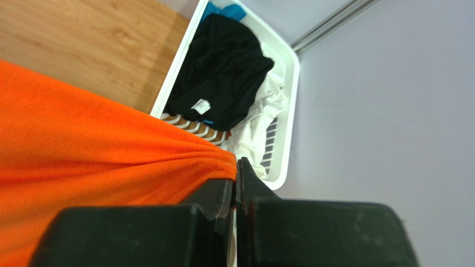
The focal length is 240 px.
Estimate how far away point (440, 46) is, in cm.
37.0
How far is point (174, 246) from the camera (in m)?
0.031
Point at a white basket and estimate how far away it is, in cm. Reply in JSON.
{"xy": [277, 51], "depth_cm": 66.7}
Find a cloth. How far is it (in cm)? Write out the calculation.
Position in the image: (226, 66)
Opposite edges: (184, 59), (256, 92)
Apparent size = √((256 - 184)² + (92 - 59)²) = 79 px
Actual size ≈ 16.2 cm
Depth = focal length · actual size / apparent size = 240 · 16.2 / 79 = 49.2 cm
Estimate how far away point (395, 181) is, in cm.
35.5
